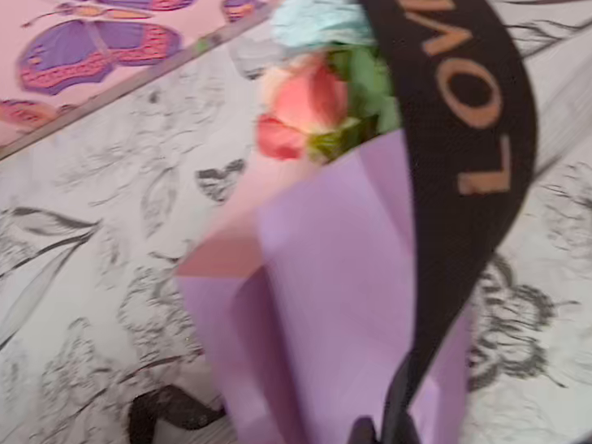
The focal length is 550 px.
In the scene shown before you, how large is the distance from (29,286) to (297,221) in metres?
0.447

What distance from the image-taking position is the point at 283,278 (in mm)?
354

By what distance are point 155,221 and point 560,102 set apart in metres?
0.392

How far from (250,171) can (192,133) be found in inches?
4.67

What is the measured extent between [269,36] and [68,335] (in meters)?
0.350

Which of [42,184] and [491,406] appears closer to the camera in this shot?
[491,406]

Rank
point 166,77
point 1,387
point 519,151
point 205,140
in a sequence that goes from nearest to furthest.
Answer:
1. point 519,151
2. point 205,140
3. point 166,77
4. point 1,387

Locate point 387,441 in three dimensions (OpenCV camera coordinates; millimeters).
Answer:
(15, 31, 89)

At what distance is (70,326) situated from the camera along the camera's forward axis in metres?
0.621

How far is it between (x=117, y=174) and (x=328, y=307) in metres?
0.363

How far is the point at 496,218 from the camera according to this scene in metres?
0.088

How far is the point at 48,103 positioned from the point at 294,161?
17.21 inches

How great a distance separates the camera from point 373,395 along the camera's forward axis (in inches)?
12.77

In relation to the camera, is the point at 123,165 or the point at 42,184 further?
the point at 42,184

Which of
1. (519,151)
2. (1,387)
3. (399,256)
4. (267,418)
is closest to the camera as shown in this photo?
(519,151)

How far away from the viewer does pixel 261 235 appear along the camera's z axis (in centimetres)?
36.5

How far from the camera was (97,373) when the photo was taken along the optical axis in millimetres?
583

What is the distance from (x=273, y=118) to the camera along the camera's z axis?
406mm

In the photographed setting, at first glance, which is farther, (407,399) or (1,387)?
(1,387)

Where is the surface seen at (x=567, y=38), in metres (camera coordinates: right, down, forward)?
(0.184, -0.116, 0.338)

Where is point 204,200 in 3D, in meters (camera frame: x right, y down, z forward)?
(-0.081, -0.023, 0.531)

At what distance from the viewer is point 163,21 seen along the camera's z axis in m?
0.577

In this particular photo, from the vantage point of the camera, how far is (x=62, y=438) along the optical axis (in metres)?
0.597
